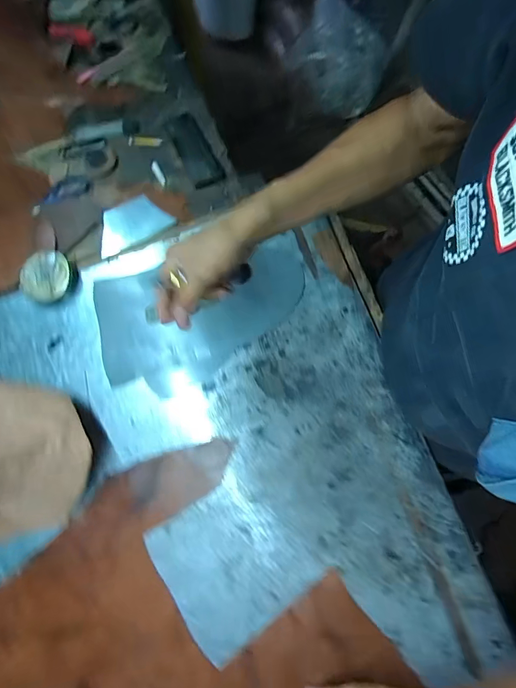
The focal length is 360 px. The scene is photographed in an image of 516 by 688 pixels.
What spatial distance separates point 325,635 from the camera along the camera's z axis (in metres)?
0.426

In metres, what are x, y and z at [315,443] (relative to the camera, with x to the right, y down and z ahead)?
(0.076, 0.134, 0.479)

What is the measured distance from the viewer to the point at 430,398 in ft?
1.219

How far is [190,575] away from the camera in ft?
1.467

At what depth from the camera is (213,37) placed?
5.719 feet

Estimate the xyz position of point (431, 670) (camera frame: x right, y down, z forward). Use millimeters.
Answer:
(199, 375, 408)

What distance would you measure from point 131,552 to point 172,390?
210 millimetres

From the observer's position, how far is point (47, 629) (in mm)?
439

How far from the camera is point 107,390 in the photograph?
20.15 inches

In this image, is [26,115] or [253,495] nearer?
[253,495]

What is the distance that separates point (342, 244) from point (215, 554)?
18.18 inches

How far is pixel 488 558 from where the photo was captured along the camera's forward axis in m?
1.192

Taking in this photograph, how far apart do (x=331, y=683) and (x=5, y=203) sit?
0.876 meters

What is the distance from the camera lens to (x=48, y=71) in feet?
2.174

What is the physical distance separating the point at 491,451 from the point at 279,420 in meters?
0.265

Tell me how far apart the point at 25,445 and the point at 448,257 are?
1.633 ft

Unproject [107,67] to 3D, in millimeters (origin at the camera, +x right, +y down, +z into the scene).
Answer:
(-294, -540, 709)

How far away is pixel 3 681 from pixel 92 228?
24.25 inches

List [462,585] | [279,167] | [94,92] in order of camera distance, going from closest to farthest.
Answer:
[462,585]
[94,92]
[279,167]

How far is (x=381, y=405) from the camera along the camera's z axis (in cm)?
48.4

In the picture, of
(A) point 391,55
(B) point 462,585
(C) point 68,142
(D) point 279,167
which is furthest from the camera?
(D) point 279,167

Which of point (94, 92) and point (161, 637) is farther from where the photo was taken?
point (94, 92)

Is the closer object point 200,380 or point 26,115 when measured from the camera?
point 200,380
